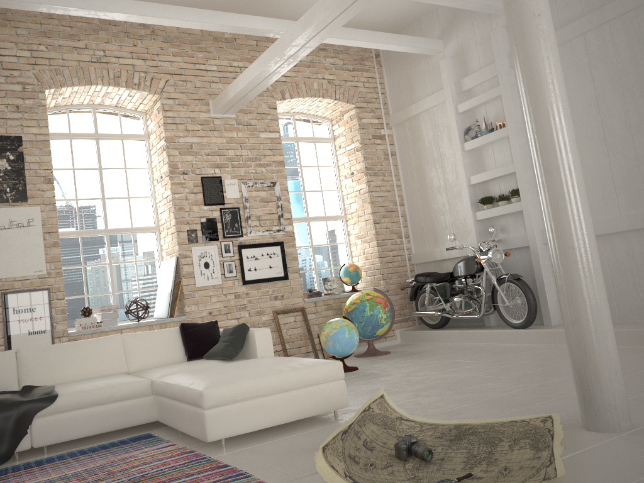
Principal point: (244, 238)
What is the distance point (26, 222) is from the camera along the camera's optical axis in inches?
249

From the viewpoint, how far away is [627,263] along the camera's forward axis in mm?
6030

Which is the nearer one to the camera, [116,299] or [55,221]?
[55,221]

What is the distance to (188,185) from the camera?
24.0 feet

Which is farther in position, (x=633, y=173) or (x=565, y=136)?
(x=633, y=173)

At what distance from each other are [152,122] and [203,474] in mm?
5440

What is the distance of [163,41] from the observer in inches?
294

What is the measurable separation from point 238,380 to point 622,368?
10.6 ft

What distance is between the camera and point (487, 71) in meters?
7.35

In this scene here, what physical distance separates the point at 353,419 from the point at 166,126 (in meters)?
5.08

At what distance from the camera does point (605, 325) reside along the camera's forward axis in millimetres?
3069

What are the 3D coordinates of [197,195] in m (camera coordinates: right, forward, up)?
(-0.61, 7.35, 0.57)

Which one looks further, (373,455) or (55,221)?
(55,221)

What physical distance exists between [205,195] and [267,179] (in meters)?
1.00

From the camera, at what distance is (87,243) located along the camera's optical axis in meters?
7.31

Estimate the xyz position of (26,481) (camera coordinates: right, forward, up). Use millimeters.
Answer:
(-1377, 3542, -1534)

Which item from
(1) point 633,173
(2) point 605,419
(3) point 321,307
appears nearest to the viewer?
(2) point 605,419

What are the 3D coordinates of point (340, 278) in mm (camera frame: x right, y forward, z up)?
(1485, 8688, -624)

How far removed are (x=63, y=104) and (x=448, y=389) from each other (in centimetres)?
572

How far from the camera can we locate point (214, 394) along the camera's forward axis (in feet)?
12.1

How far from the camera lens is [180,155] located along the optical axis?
7.34 metres

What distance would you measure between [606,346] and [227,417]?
2260 mm

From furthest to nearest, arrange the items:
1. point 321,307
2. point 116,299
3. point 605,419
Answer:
point 321,307 > point 116,299 > point 605,419
